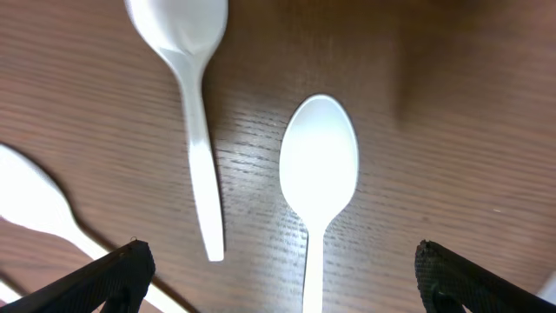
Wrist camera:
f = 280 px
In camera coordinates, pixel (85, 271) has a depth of 69 millimeters.
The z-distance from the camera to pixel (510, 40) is 112 millimeters.
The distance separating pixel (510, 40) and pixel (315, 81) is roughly 79 millimeters.
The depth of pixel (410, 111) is 125 millimeters.
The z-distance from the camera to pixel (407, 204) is 145 millimeters.
